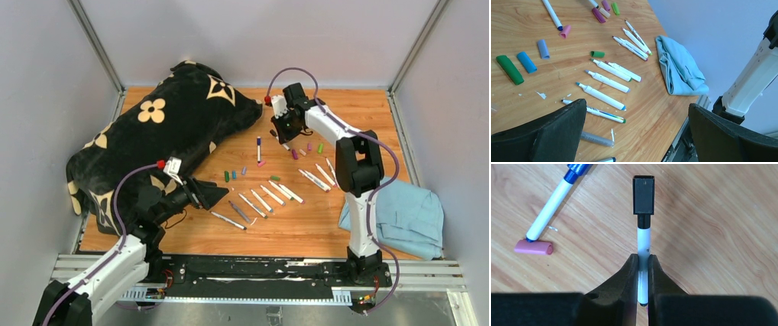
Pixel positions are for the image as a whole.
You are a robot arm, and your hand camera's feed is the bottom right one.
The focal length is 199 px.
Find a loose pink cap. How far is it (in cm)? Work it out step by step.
Pixel: (534, 247)
Endpoints: (515, 245), (553, 248)
Span in pixels = sqrt((553 - 515)**2 + (248 - 245)**2) = 38 px
Actual span ~ 3.3 cm
Distance from the camera = focal length * actual span / span in pixels = 199 * 3.3 / 38 = 17.3 cm
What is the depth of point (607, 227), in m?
0.176
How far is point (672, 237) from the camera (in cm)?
17.5
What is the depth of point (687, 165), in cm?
15.2
